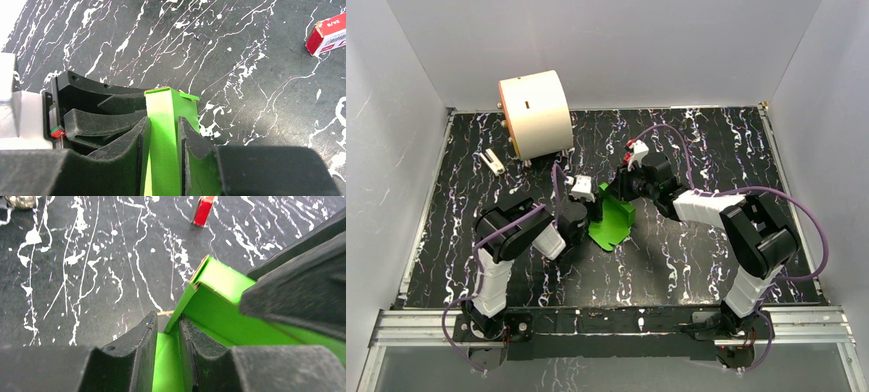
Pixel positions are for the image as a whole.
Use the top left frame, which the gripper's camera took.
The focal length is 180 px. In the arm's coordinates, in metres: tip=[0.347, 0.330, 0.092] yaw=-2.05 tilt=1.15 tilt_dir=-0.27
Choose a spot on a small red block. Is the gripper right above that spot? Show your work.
Small red block: at (326, 37)
Going straight down, the gripper lands at: (163, 120)
Error right in the image ~ 0.132 m
Error up in the image ~ 0.065 m
Image right, in the arm's axes = (cos(yaw), sin(yaw)) = (cos(-2.05), sin(-2.05)) = (-0.461, -0.887)
Image up, in the arm's axes = (-sin(yaw), cos(yaw)) = (0.887, -0.461)
Move = error right * image right + error up * image up = 0.132 * (-0.461, -0.887) + 0.065 * (0.887, -0.461) = (-0.003, -0.147) m
New position = tip + move = (0.347, 0.330) + (-0.003, -0.147) = (0.344, 0.183) m
Distance to move = sqrt((-0.003)**2 + (-0.147)**2) = 0.147 m
Lined up (within 0.02 m)? 0.147 >= 0.02, so no
